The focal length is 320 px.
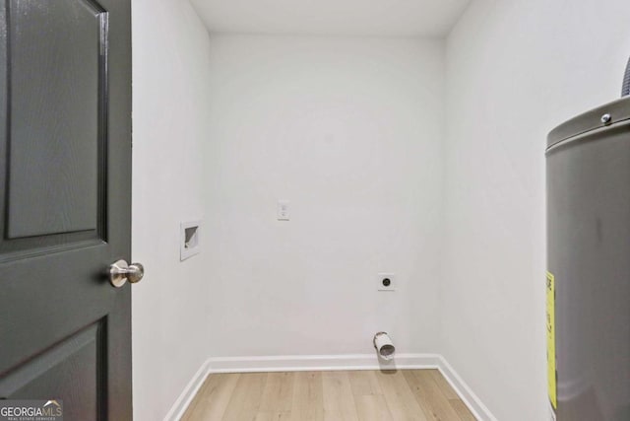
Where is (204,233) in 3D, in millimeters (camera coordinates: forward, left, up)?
(2082, 719, -147)

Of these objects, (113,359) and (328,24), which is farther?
(328,24)

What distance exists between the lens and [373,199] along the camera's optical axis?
2.20 meters

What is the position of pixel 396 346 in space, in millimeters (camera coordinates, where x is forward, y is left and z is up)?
(2201, -558, -933)

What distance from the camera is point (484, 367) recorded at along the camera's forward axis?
5.38 feet

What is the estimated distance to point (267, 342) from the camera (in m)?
2.19

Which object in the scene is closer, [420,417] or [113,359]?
[113,359]

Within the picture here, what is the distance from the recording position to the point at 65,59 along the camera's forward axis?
25.7 inches

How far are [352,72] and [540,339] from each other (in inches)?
71.5

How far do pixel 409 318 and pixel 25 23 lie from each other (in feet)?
7.50

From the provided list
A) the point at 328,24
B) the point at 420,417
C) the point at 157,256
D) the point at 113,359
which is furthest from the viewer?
the point at 328,24

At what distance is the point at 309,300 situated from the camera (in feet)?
7.22

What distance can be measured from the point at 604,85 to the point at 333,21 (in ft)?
4.92

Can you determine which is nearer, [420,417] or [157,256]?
[157,256]

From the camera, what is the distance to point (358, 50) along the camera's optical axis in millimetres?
2168

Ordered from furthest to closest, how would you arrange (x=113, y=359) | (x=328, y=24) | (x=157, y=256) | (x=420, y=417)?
1. (x=328, y=24)
2. (x=420, y=417)
3. (x=157, y=256)
4. (x=113, y=359)

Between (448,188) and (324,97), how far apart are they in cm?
103

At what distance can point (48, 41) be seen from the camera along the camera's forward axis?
61cm

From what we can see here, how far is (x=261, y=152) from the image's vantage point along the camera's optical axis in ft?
7.11

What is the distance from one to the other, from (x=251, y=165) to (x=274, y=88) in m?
0.54

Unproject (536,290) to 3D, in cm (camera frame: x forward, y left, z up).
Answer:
(126, -88, -31)

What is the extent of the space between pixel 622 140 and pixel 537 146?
105 cm

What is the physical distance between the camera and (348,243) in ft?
7.21
